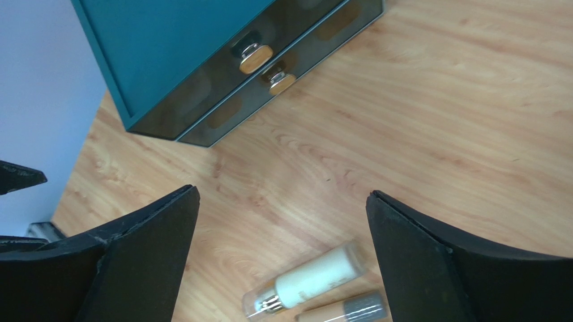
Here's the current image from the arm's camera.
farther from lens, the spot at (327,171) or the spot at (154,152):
the spot at (154,152)
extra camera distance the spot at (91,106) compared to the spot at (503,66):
9.8 inches
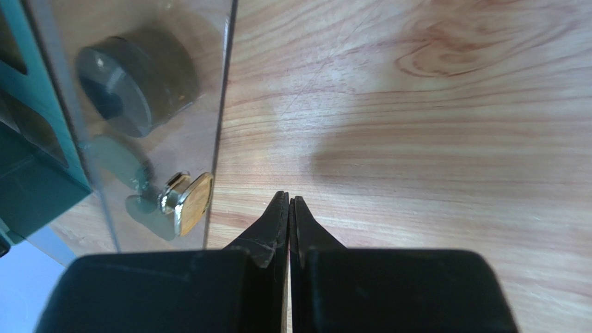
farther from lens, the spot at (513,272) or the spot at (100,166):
the spot at (100,166)
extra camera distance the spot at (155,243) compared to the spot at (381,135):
8.0 inches
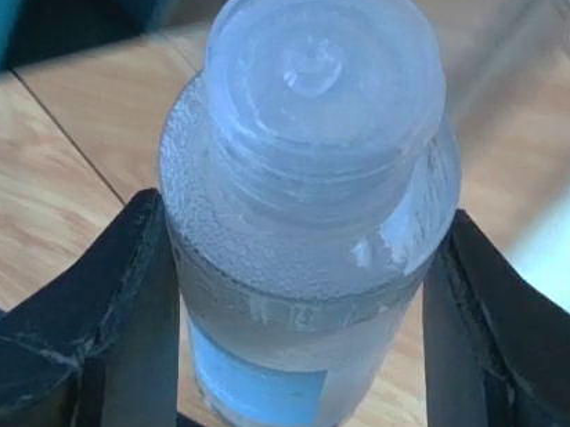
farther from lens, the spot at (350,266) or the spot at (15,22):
the spot at (15,22)
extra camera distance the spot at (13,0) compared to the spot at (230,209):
7.3 inches
